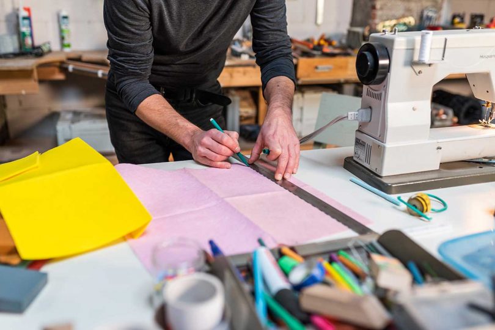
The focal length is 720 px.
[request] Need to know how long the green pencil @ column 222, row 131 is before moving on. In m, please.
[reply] 0.165 m end to end.
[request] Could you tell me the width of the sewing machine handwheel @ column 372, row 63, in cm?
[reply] About 10.2 cm across.
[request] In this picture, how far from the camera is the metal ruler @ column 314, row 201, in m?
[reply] Maybe 1.683 m.
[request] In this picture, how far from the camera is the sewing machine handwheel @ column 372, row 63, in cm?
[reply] Looks like 172.9 cm.
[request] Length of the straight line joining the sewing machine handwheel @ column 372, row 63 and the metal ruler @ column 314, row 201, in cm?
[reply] I get 36.2 cm.
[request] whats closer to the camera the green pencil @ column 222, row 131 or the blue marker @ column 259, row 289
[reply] The blue marker is closest.
